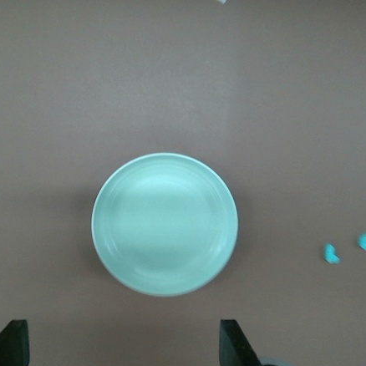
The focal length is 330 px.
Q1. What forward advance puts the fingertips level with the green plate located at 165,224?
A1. 0.29 m.

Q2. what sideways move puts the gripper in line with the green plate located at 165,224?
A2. 0.04 m right.

